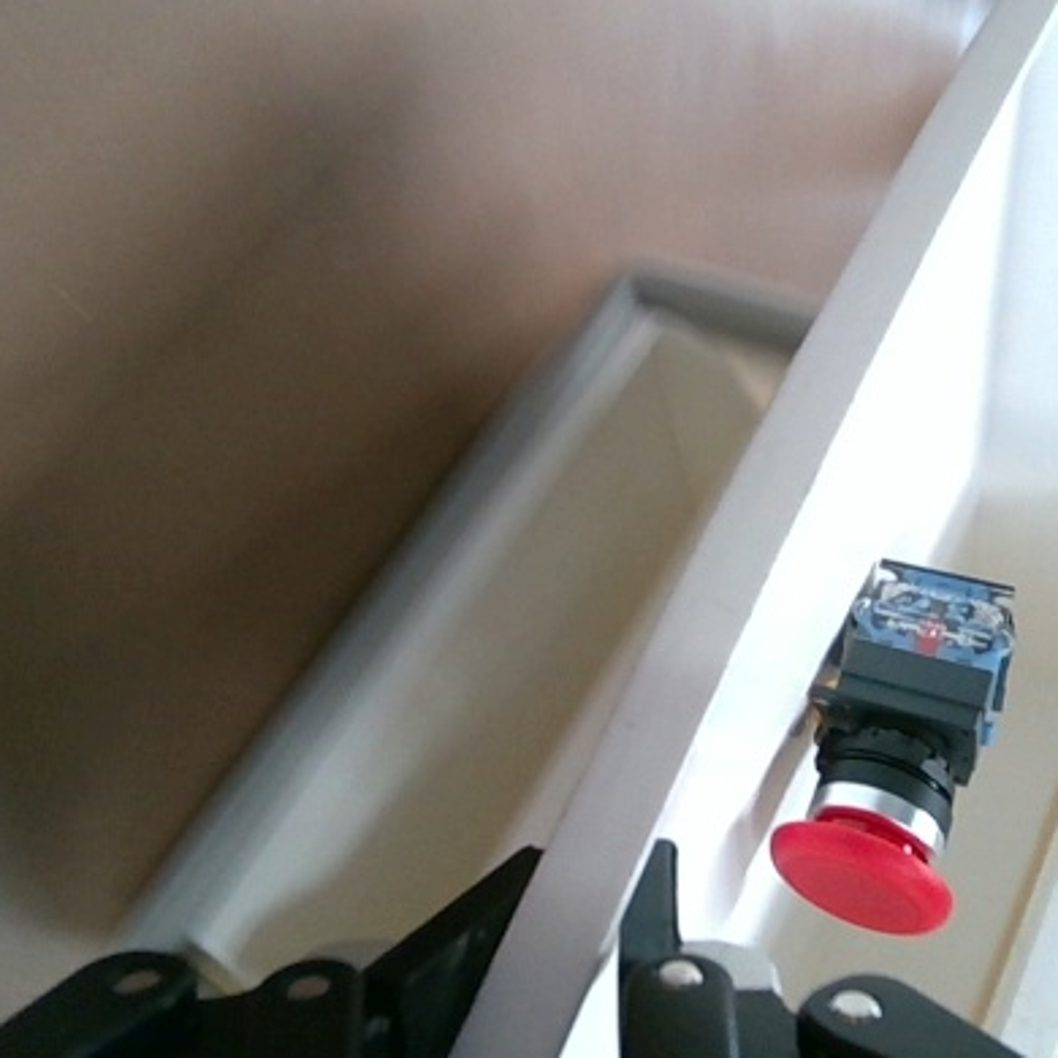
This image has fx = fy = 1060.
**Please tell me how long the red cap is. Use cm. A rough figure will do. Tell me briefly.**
I'd say 4 cm.

